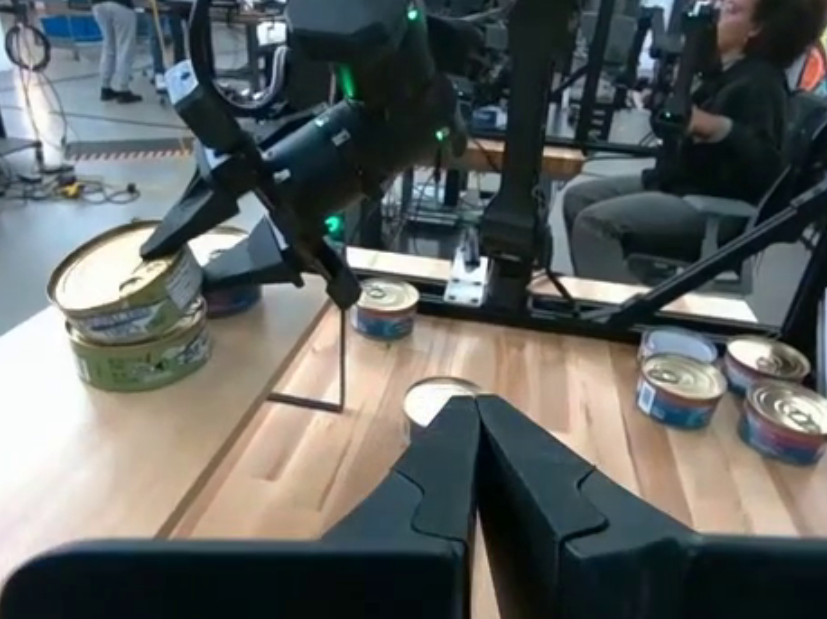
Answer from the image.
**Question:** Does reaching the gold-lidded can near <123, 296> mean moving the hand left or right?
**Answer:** I'd say left.

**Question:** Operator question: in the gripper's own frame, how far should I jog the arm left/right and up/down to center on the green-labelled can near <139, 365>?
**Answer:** Move 187 millimeters to the left and 92 millimeters down.

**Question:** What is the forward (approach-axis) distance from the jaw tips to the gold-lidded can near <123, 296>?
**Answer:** The gold-lidded can near <123, 296>: 226 millimeters.

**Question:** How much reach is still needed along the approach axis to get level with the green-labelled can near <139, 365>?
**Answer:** Looks like 232 millimeters.

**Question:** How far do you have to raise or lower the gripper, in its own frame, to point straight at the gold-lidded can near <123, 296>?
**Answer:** The up/down offset of the gold-lidded can near <123, 296> from the tool axis, in gripper coordinates, is 46 millimeters down.

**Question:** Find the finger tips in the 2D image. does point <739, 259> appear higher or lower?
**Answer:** Point <739, 259> is higher in the 2D image.

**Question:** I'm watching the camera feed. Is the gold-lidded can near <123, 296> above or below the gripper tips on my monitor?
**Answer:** In the camera image, the gold-lidded can near <123, 296> is above the gripper tips.

